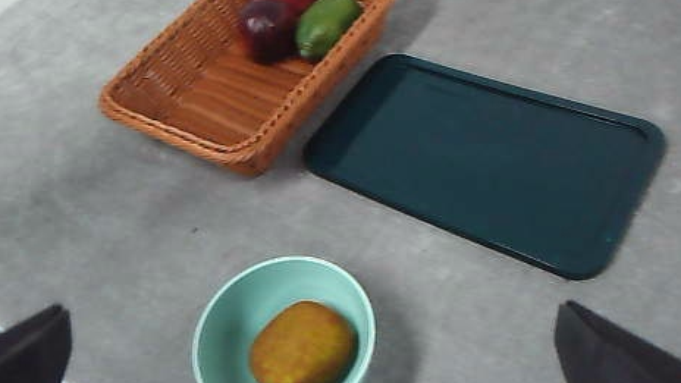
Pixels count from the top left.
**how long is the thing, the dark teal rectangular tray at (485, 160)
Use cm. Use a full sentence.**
In real life, the dark teal rectangular tray at (485, 160) is about 26.9 cm long.

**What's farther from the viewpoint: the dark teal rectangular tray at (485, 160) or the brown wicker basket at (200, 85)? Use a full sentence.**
Of the dark teal rectangular tray at (485, 160) and the brown wicker basket at (200, 85), the one farther from the camera is the brown wicker basket.

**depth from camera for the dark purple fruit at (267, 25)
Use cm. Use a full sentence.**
The z-distance from the camera to the dark purple fruit at (267, 25) is 63.6 cm.

